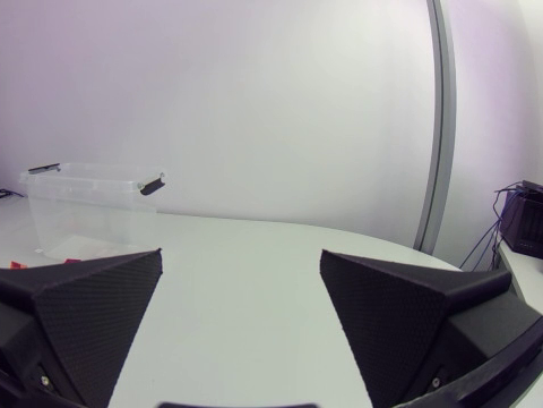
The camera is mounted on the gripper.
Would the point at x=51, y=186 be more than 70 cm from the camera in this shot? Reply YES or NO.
NO.
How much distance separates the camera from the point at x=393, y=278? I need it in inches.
2.4 in.
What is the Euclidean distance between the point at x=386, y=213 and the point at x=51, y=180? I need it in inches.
37.9 in.
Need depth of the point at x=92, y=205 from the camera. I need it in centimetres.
34.0 cm.
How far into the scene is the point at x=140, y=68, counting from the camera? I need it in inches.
25.7 in.
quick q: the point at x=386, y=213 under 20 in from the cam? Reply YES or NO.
NO.
